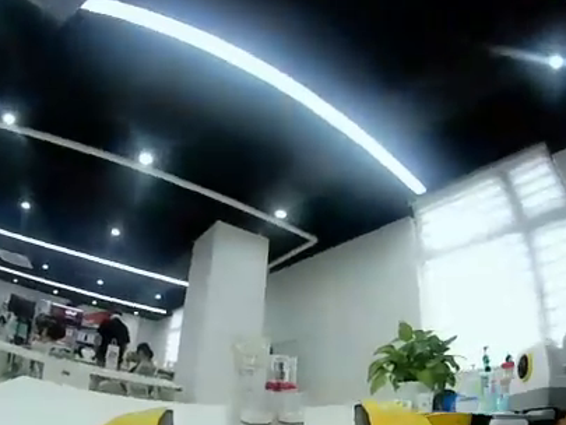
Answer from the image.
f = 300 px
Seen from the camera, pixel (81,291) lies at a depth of 178.8 inches.
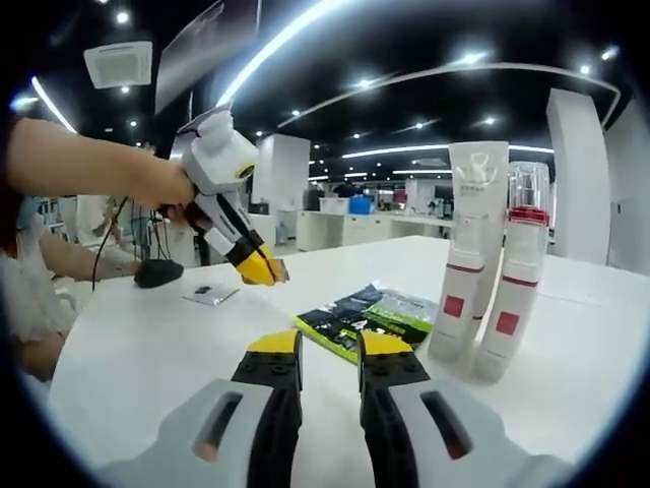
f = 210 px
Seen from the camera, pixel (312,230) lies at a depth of 144.1 inches.
